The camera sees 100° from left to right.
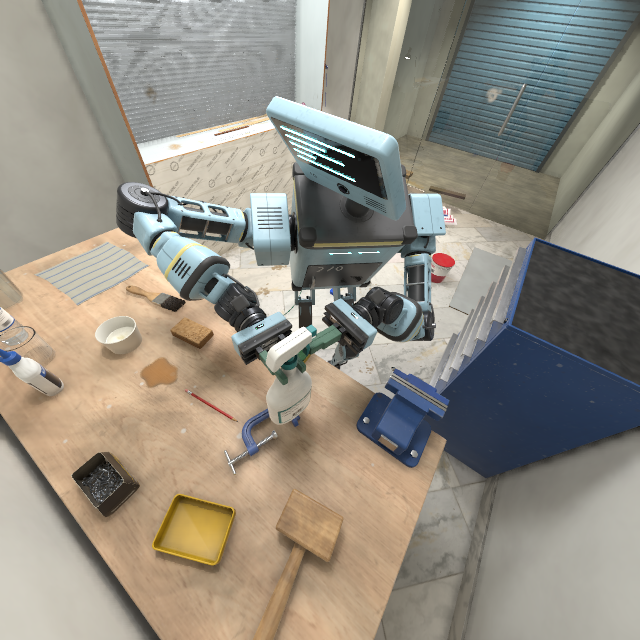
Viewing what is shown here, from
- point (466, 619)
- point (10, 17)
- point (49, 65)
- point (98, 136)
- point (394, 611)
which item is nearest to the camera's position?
point (466, 619)

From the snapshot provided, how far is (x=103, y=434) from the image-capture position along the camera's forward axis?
0.638 meters

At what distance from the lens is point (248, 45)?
2.084m

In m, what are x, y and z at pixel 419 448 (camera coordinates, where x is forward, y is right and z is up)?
(0.663, 0.248, -0.320)

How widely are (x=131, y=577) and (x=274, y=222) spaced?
0.817 meters

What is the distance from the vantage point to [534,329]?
870 millimetres

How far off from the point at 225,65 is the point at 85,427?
2.588 metres

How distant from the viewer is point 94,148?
1660 mm

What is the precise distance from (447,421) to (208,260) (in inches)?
52.98

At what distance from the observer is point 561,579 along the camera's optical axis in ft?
2.584

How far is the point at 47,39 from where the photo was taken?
1319 millimetres

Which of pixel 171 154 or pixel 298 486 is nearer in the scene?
pixel 298 486

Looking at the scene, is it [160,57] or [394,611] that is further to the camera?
[160,57]

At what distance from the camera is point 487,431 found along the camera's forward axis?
1.218 m

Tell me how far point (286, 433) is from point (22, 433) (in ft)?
2.021

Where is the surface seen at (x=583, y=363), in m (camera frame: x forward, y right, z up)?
(0.796, 0.787, -0.130)

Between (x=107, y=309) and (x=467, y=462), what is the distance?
1.811m

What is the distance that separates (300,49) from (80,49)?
188.2cm

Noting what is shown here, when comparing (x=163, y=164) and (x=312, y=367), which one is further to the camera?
(x=163, y=164)

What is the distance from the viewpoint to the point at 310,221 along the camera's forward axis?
727 mm

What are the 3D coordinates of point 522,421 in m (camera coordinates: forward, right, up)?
(1.064, 0.809, -0.405)

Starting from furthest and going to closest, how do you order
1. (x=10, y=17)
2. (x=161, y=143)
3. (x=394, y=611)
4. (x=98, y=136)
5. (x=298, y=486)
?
(x=161, y=143)
(x=98, y=136)
(x=10, y=17)
(x=394, y=611)
(x=298, y=486)

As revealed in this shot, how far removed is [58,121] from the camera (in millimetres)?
1482
